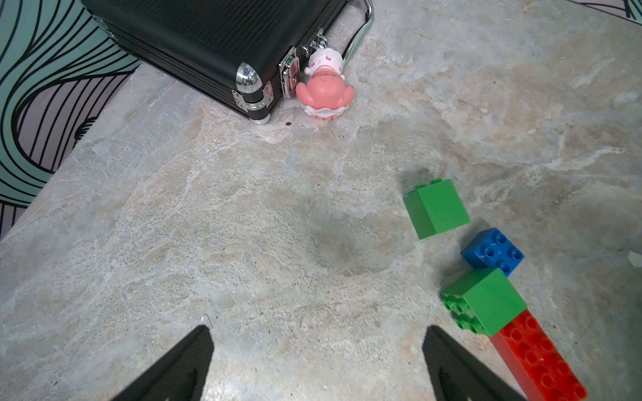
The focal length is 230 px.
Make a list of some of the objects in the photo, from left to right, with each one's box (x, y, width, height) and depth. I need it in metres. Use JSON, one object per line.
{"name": "black briefcase", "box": [81, 0, 292, 123], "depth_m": 0.189}
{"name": "pink toy figurine", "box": [296, 48, 59, 72], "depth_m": 0.218}
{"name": "green toy block", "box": [404, 178, 67, 62], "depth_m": 0.190}
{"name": "green toy block", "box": [441, 268, 86, 69], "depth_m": 0.172}
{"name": "blue toy block", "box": [461, 228, 63, 49], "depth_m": 0.191}
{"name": "red toy block", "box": [490, 309, 97, 92], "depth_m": 0.170}

